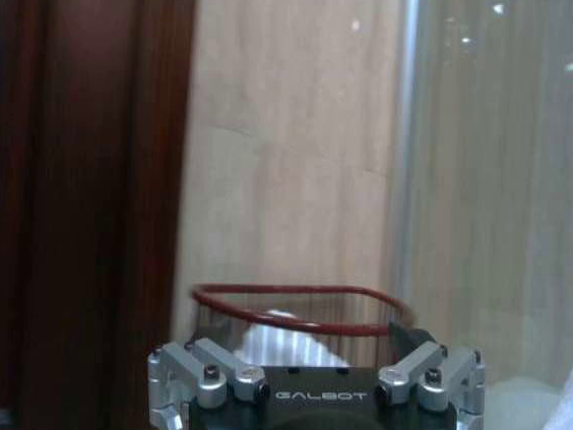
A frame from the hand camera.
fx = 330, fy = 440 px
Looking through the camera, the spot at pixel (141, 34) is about 51 centimeters away.
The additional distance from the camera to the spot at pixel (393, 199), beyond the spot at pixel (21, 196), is 30 centimeters.
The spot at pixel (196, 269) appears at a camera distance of 54 centimeters.
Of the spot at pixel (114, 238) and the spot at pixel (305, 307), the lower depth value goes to the spot at pixel (114, 238).
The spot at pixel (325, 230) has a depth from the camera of 69 centimeters.
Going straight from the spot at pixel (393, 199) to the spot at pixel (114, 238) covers 58 centimeters.
